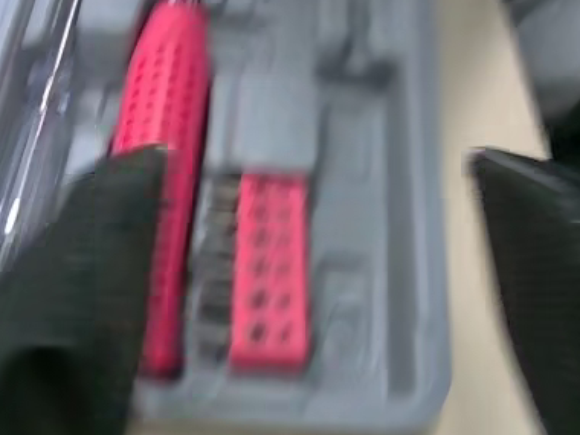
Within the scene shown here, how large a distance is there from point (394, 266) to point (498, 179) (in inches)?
2.57

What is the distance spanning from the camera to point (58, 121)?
6.20 inches

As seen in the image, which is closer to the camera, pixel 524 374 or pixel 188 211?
pixel 524 374

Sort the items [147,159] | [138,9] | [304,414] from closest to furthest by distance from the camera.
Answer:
[147,159] → [304,414] → [138,9]

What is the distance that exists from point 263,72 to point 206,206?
48 mm

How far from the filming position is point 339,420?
0.132 metres

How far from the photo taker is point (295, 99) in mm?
174

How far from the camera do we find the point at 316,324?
0.145 metres

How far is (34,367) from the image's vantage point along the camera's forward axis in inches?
2.43

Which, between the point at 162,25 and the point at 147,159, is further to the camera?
the point at 162,25

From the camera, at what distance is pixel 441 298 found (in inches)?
5.89

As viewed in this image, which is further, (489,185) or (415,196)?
(415,196)

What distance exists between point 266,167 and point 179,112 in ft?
0.090

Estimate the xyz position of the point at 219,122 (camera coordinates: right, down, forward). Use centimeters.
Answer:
(-1.9, -2.6, 16.5)

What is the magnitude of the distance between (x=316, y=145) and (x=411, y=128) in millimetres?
28

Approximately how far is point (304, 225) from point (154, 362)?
0.159 feet

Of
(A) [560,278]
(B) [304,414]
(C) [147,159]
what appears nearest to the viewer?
(A) [560,278]

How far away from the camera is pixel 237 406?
132mm

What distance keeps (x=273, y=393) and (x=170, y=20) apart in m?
0.109

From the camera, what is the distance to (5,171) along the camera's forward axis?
150 mm

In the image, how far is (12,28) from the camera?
170mm

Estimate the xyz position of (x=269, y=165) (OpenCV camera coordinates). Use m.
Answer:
(-0.005, -0.014, 0.159)

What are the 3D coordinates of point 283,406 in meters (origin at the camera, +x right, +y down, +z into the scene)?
(-0.001, 0.041, 0.133)
